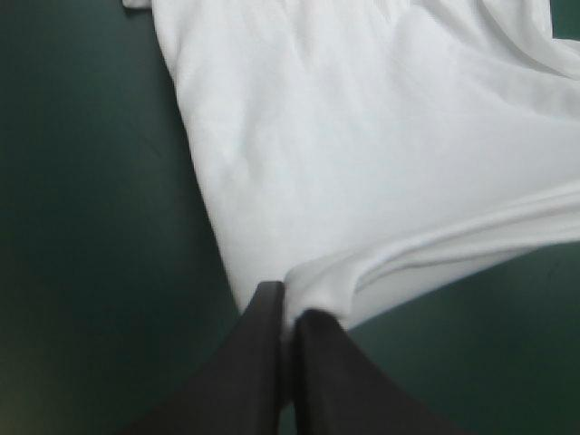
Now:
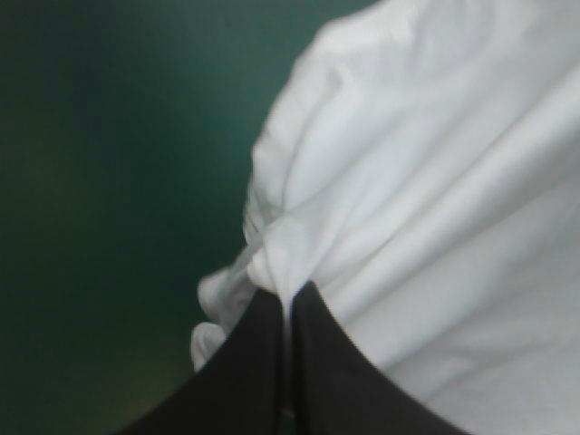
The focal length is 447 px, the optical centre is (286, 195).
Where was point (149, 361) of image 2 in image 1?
[40, 367]
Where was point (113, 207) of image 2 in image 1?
[31, 201]
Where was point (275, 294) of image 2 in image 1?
on the gripper
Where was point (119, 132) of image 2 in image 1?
[53, 125]
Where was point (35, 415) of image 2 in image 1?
out of view
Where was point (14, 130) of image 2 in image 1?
out of view
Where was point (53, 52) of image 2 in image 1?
out of view
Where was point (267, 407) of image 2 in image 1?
on the gripper
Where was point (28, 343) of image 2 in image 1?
out of view
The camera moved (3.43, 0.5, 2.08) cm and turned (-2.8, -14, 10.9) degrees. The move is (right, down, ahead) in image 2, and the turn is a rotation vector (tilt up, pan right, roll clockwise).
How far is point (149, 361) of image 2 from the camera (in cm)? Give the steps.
Match in image 1: (40, 367)
Lens distortion: small
Corrected for the turn = (40, 367) rotated by (2.8, 14, -10.9) degrees = (200, 358)
Shift in x = 200 - 149 = 51 px
Pixels from centre = 200 - 286 = -86 px
Depth = (focal length * move right - pixels from centre * move ahead) / shift = (447 * 3.43 - (-86) * 2.08) / 51 = (1533.21 - (-178.88)) / 51 = 1712.09 / 51 = 33.6 cm
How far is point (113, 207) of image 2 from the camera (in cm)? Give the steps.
Match in image 1: (31, 201)
Lens distortion: small
Corrected for the turn = (31, 201) rotated by (2.8, 14, -10.9) degrees = (163, 213)
Shift in x = 163 - 113 = 50 px
Pixels from centre = 163 - 286 = -123 px
Depth = (focal length * move right - pixels from centre * move ahead) / shift = (447 * 3.43 - (-123) * 2.08) / 50 = (1533.21 - (-255.84)) / 50 = 1789.05 / 50 = 35.8 cm
